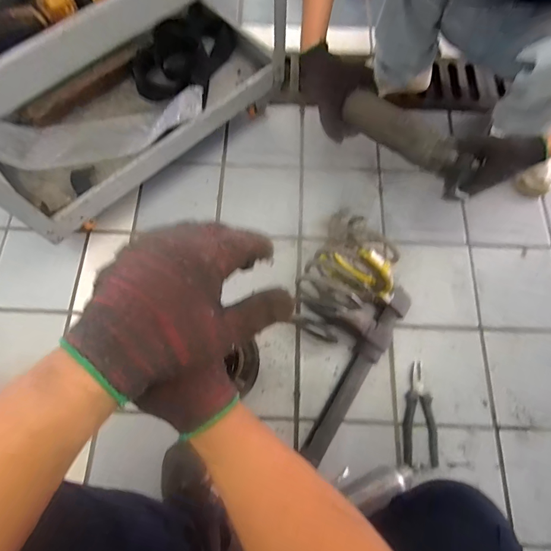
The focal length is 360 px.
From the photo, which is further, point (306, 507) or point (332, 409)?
point (332, 409)

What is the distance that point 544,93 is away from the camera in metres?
0.686

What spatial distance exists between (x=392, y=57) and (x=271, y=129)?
389 millimetres

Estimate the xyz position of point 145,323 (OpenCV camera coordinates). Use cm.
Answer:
(-8.3, 3.1, 23.1)

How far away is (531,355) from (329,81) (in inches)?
29.84

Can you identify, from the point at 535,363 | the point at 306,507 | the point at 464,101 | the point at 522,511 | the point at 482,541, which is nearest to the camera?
the point at 306,507

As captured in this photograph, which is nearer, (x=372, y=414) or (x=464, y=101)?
(x=372, y=414)

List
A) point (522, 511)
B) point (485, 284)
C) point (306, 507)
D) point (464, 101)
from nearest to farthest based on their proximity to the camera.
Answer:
point (306, 507) < point (522, 511) < point (485, 284) < point (464, 101)

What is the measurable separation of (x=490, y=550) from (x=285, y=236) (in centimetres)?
68.2

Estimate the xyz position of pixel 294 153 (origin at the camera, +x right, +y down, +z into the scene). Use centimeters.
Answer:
(5.2, -33.9, 100.8)

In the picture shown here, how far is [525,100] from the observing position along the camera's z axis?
2.343 feet

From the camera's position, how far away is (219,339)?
0.802 feet

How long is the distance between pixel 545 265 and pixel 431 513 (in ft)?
2.487

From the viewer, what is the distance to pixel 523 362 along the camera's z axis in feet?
2.672

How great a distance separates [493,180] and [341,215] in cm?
34.4

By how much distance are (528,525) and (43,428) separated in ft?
3.047

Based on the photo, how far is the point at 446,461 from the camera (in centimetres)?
75.2

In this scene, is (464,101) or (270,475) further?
(464,101)

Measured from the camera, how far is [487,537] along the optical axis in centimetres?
41.0

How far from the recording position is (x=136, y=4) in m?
0.605

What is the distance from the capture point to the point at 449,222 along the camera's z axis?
92.0 centimetres

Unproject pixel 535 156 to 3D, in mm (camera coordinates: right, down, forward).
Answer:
(475, -217, 662)

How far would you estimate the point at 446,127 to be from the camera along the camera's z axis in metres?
1.080
